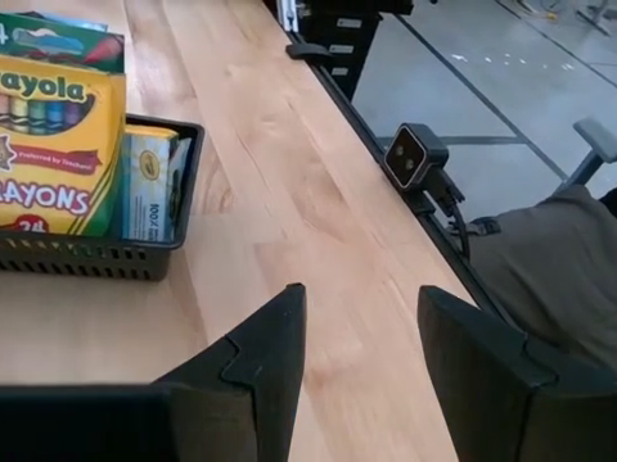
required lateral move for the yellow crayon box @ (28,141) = left
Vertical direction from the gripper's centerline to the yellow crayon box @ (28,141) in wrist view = up
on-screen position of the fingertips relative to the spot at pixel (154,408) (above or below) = above
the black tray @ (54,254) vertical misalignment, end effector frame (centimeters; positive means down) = 3.2
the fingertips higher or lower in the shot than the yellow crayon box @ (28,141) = lower
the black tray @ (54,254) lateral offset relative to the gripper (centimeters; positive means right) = -15.9
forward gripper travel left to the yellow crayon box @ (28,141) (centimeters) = 10.9
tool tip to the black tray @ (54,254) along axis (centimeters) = 11.1
